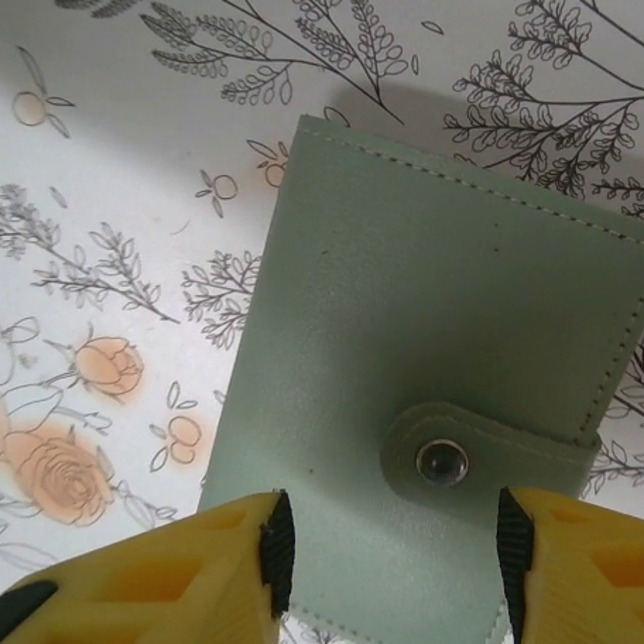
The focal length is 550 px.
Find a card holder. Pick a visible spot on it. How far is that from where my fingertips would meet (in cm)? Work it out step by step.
Where the fingertips would meet: at (396, 514), depth ≈ 9.3 cm
Card holder: at (449, 311), depth ≈ 10.1 cm
Forward = object depth - fingertip depth = 10.1 - 9.3 = 0.8 cm
Right of the fingertips ≈ 1.0 cm
Down from the fingertips ≈ -3.4 cm
Straight-line distance = √(forward² + right² + down²) = √(0.8² + 1.0² + (-3.4)²) = 3.6 cm
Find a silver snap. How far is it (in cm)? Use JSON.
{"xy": [444, 463], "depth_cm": 10.4}
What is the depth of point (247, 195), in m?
0.128
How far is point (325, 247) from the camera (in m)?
0.104
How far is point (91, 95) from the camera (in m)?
0.128
